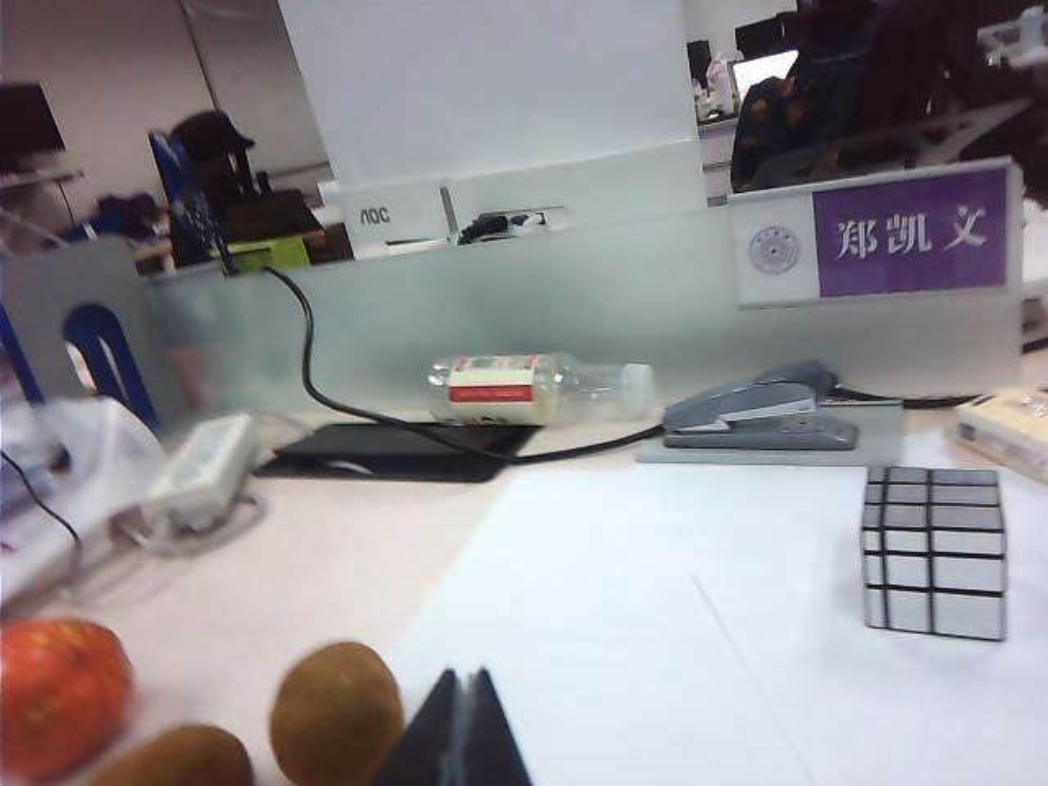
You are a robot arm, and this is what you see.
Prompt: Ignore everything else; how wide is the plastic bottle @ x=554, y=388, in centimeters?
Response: 6.2 cm wide.

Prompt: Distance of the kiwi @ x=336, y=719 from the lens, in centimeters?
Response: The camera is 32.1 cm from the kiwi @ x=336, y=719.

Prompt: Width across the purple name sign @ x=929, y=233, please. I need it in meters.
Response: 0.078 m wide.

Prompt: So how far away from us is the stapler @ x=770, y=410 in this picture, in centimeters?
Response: 53.2 cm.

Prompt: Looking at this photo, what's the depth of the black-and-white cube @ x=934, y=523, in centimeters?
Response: It's about 33.2 cm away.

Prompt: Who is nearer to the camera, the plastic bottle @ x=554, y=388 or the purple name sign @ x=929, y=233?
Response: The purple name sign is closer to the camera.

